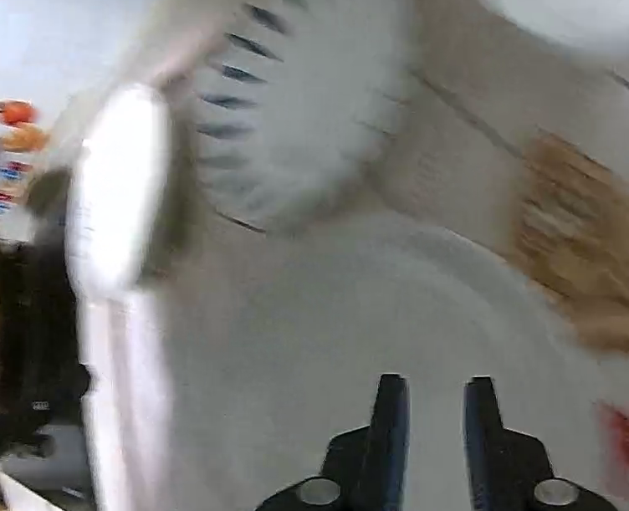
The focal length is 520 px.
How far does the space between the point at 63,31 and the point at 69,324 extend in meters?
0.323

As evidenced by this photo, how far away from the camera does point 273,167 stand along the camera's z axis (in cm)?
31.7

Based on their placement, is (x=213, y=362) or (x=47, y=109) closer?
(x=213, y=362)

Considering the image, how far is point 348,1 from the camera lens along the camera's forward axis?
0.294 meters

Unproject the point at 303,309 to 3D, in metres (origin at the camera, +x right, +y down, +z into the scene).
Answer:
(-0.006, 0.029, 0.281)

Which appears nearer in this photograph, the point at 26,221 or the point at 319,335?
the point at 319,335

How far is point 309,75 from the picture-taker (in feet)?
1.007

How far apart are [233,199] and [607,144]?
0.237 m

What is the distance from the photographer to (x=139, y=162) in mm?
470

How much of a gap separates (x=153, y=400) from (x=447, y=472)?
0.270 metres

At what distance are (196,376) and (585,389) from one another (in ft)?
0.857

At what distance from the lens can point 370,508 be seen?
77 millimetres

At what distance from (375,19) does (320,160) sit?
88mm

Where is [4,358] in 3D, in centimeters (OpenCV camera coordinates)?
(-35.1, 10.8, 49.1)

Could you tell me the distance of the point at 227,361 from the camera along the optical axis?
327 millimetres

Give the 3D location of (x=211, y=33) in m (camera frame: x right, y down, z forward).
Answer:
(-0.096, -0.187, 0.411)

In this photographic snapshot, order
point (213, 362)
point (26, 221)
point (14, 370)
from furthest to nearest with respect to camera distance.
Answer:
point (26, 221), point (14, 370), point (213, 362)

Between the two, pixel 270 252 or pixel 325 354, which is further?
pixel 270 252

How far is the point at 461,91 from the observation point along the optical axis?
22.7 cm

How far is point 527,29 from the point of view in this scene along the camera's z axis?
20.5cm

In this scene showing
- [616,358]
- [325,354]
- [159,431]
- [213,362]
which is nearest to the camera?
[616,358]

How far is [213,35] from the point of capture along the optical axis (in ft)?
1.339

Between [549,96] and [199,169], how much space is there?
0.265m
